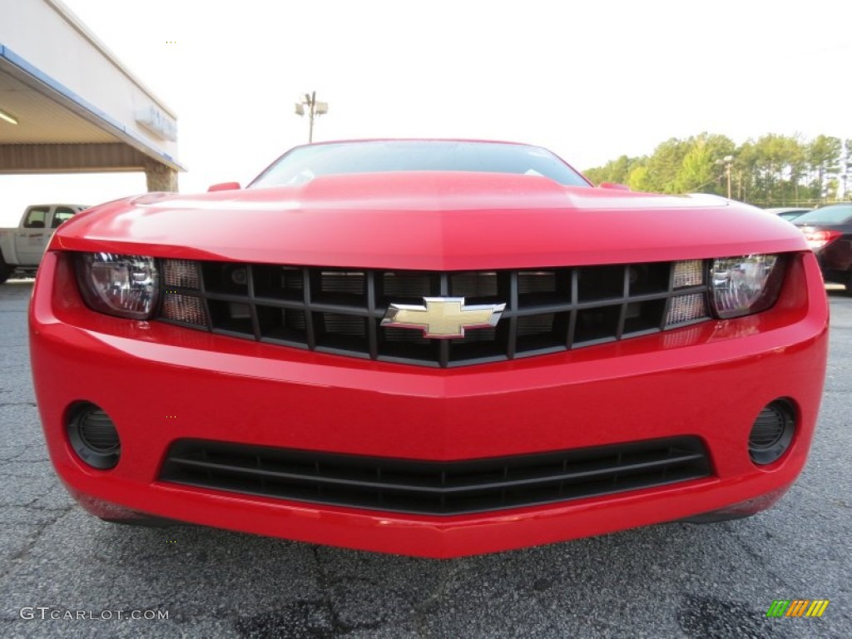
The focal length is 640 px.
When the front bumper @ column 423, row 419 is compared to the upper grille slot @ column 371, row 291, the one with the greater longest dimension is the front bumper.
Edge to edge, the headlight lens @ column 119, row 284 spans 0.7 ft.
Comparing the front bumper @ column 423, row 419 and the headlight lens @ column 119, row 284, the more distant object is the headlight lens.
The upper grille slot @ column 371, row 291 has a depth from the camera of 4.5 ft.
